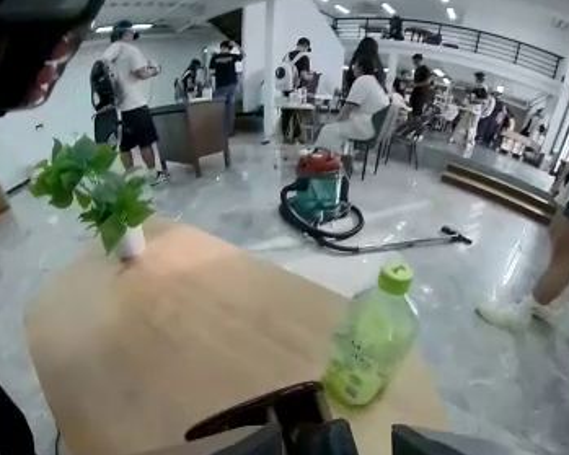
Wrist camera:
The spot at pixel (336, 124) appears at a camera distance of 2.45 m.
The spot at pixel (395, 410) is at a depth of 0.24 m.
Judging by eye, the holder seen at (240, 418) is 0.18 m from the camera.
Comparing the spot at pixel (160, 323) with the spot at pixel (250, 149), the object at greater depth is the spot at pixel (250, 149).
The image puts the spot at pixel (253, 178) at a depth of 2.63 m.
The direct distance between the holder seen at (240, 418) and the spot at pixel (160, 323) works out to 0.30 m.
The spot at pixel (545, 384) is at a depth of 0.53 m.
